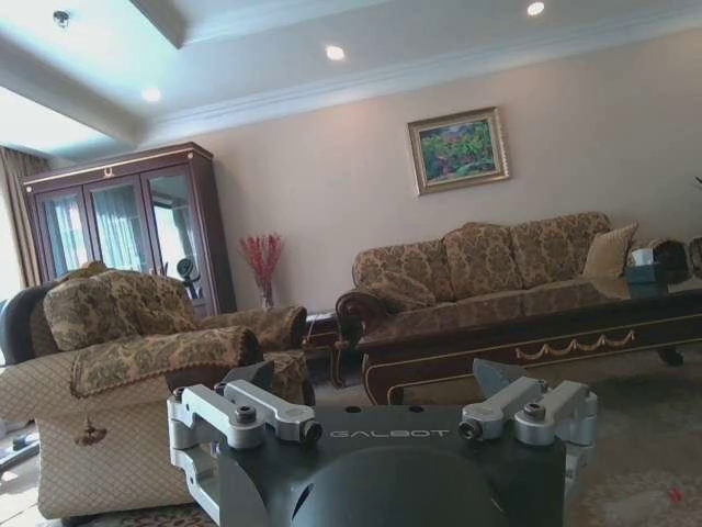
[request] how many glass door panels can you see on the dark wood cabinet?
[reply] three
[request] Let me know the depth of the spot at (45, 149). Use metres.
[reply] 3.65
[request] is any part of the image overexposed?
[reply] Yes, the window area at the far left is blown out by daylight.
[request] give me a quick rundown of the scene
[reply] It's a living room with an ornate patterned sofa and a matching armchair around a dark wood coffee table. A wooden cabinet stands on the left, a framed painting hangs on the wall, and a vase with red stems sits near the corner. A gripper marked GALBOT fills the bottom of the frame.
[request] Of the table located at (527, 329) and the spot at (157, 213), is the latter farther from the camera? Yes or no?
[reply] yes
[request] Depth of the spot at (94, 36) from the viewer in metres?
[reply] 2.59
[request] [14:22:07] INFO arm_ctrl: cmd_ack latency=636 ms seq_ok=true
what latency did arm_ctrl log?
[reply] 636 ms
